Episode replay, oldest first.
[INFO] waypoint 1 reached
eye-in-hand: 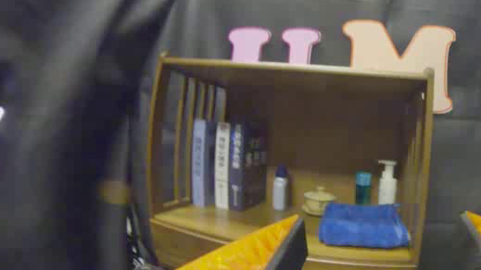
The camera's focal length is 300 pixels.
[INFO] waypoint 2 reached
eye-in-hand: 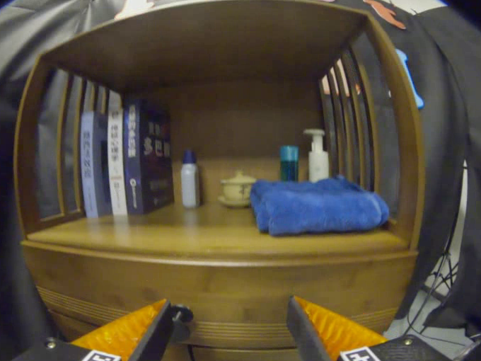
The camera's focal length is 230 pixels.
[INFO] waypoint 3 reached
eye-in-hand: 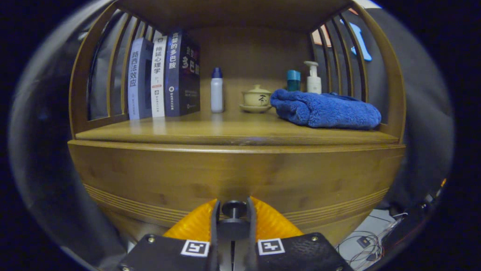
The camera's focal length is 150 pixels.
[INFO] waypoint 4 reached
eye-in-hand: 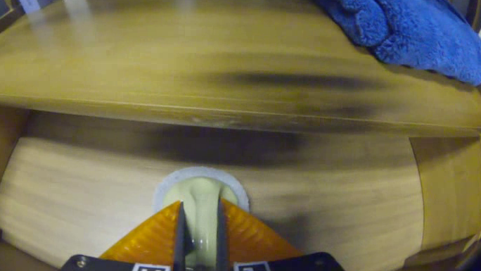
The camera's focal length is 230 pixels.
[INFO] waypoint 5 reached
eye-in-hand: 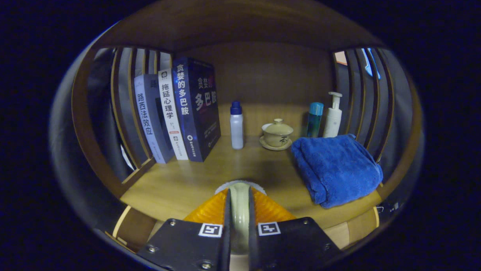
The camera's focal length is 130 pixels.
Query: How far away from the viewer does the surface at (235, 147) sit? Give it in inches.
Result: 13.4
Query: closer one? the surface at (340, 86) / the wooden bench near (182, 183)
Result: wooden bench near (182, 183)
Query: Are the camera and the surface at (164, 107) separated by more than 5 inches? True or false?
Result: true
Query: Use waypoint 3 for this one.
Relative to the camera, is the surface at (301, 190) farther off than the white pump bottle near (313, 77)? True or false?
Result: false
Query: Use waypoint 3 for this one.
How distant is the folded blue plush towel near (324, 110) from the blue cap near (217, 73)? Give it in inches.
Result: 11.7
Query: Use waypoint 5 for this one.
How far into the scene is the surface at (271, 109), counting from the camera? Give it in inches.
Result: 15.2
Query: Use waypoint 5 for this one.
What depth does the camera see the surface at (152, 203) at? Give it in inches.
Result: 6.2
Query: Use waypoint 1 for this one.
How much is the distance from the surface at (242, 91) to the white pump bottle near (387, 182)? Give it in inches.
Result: 20.8
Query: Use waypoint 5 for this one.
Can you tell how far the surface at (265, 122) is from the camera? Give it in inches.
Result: 15.9
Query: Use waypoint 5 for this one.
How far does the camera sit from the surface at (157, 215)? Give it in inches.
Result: 5.3
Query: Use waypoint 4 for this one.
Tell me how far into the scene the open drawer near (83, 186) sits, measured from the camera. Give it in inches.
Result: 6.7
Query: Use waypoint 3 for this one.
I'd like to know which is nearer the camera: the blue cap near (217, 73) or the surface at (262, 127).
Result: surface at (262, 127)
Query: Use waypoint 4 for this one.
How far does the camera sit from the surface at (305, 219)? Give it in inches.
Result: 6.8
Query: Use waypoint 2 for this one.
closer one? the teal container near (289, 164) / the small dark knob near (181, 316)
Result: small dark knob
